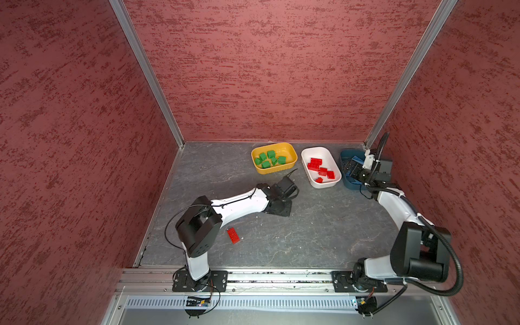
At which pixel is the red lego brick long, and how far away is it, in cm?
(234, 237), 85.3 cm
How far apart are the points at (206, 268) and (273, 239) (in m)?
0.32
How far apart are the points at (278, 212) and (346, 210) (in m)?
0.40
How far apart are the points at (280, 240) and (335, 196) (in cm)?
36.6
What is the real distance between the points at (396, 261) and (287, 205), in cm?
39.1
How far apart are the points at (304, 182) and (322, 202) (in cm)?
13.8
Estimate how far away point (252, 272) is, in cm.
79.1
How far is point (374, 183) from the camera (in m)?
0.67
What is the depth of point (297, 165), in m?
1.12
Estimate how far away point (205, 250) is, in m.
0.51
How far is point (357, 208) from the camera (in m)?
0.96
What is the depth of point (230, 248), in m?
0.84
